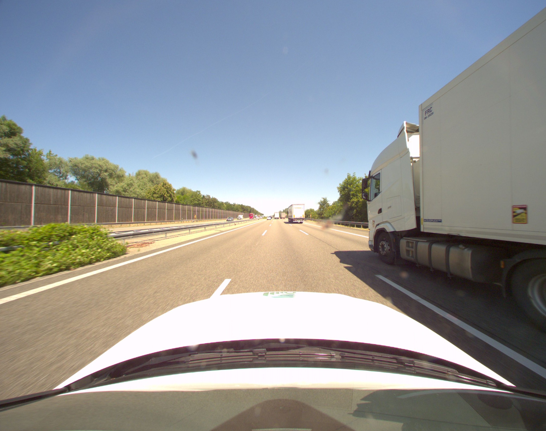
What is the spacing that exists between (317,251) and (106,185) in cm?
7701

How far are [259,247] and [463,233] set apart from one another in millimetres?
7953

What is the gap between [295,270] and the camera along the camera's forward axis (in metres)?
5.75

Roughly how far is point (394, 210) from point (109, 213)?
4202 cm

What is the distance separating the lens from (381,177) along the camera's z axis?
6437 mm

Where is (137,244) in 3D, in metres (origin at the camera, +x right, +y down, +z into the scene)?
(-7.29, 1.57, 10.69)

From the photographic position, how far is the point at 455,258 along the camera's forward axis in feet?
12.7

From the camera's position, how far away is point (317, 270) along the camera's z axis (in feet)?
18.4

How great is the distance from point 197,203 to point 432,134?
7569cm

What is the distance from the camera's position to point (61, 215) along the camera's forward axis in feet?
86.8

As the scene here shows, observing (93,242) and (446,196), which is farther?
(93,242)

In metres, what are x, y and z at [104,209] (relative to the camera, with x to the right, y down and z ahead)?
(-27.84, -0.85, 33.06)

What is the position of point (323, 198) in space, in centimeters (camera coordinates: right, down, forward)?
(1420, -483, 6273)

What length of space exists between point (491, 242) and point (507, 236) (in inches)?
55.2

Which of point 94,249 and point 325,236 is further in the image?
point 325,236

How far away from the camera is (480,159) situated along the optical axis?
3.28 m

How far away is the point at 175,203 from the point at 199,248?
171 feet

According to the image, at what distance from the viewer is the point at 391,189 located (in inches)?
241

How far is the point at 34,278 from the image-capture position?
529cm

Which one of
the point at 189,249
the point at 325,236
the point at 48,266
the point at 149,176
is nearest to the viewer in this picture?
the point at 48,266

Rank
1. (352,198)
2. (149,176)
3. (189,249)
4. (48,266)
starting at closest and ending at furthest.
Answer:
(48,266)
(189,249)
(352,198)
(149,176)

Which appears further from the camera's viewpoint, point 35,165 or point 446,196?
point 35,165

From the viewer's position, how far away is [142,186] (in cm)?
5822
